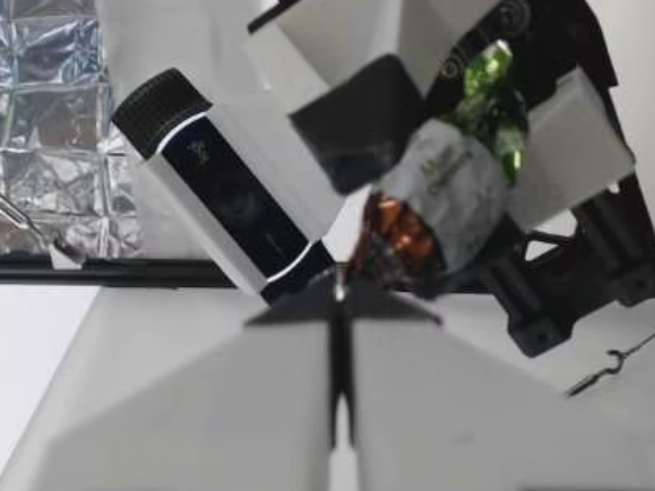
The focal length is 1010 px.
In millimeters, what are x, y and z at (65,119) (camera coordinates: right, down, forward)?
(-246, -119, 956)

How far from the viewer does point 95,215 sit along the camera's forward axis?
0.992 metres

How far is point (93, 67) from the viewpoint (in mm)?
933

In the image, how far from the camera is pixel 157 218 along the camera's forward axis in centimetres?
98.4

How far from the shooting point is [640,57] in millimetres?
904

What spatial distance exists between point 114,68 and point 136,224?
6.04 inches

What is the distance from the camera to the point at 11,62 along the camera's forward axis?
3.086 ft

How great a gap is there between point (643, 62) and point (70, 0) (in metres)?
0.518

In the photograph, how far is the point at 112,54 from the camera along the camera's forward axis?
0.930m

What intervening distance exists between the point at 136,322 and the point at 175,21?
283 millimetres

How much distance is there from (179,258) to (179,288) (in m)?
0.030

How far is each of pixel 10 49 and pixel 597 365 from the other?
0.595m

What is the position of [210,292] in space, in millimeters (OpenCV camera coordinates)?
(-113, 46, 984)

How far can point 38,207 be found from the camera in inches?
39.24

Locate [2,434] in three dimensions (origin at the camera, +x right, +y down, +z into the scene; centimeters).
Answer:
(-37.4, 21.9, 116.8)

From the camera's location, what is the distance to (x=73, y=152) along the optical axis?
96.8 cm

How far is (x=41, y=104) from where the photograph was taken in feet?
3.130
